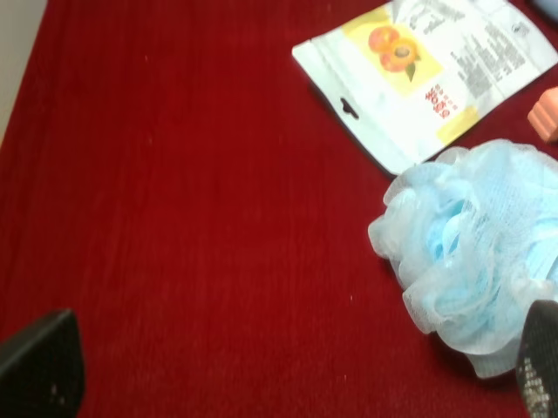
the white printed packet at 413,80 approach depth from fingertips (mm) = 333
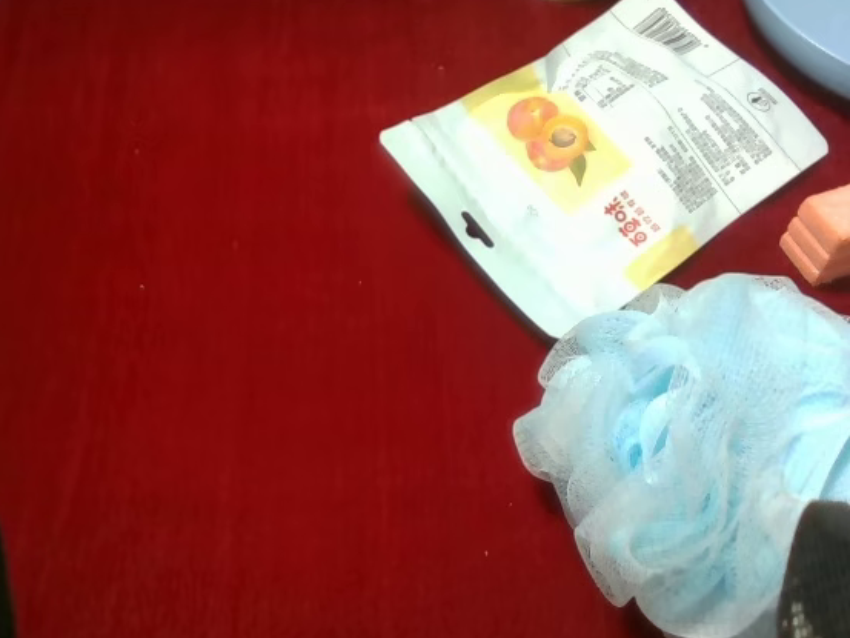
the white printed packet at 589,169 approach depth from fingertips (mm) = 346
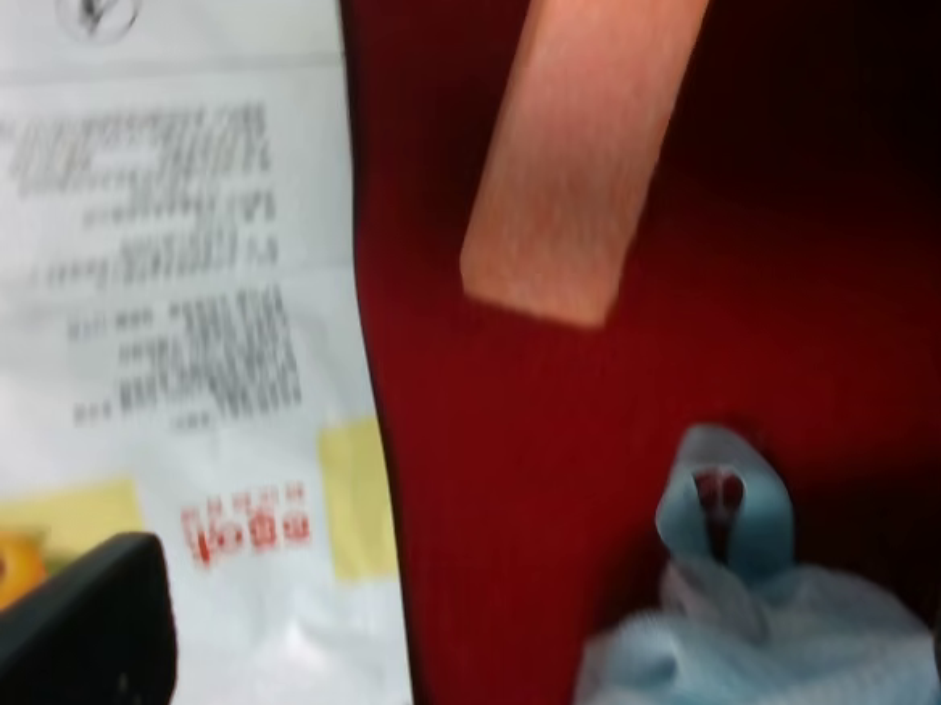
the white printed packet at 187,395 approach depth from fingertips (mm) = 77
